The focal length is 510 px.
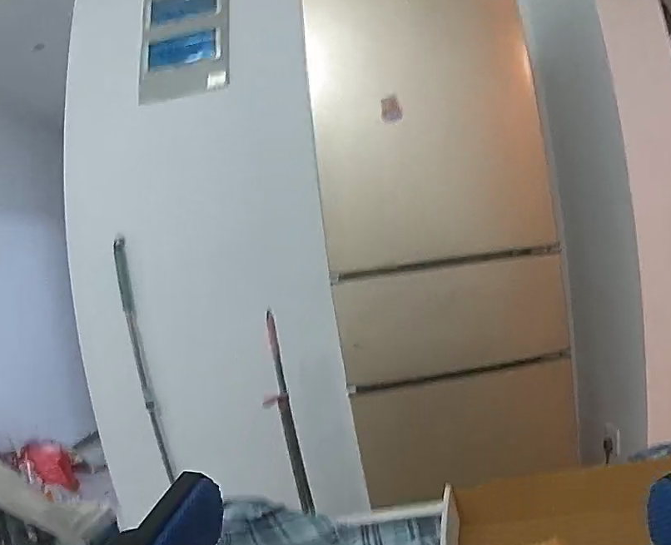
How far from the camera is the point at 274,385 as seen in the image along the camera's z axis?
1.630 metres

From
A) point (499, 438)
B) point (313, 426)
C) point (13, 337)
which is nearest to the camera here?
point (499, 438)

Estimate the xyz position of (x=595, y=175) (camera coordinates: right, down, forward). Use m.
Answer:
(0.749, -0.302, 1.349)

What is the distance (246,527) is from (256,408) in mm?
1264

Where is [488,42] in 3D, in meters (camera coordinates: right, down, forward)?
(0.338, -0.561, 1.100)

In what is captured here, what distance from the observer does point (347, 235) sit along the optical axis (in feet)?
3.635

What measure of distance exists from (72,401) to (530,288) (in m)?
3.273

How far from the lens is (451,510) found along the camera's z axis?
0.363m

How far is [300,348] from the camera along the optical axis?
1629 millimetres

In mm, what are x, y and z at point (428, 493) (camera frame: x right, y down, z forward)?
(204, 515, 1098)

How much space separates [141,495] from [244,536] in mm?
1518

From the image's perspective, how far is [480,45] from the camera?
1100 millimetres

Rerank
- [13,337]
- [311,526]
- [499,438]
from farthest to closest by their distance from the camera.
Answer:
[13,337] > [499,438] > [311,526]

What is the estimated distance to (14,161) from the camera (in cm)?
298.4

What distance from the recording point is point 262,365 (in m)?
1.632

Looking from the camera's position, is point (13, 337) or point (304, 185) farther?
point (13, 337)

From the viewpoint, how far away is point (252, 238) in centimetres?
163.4

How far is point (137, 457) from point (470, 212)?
54.59 inches

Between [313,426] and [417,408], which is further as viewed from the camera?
[313,426]

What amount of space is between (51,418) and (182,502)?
3558 mm

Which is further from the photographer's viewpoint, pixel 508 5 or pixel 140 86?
pixel 140 86

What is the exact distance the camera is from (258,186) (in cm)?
163.4

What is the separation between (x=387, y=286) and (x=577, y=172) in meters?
0.808
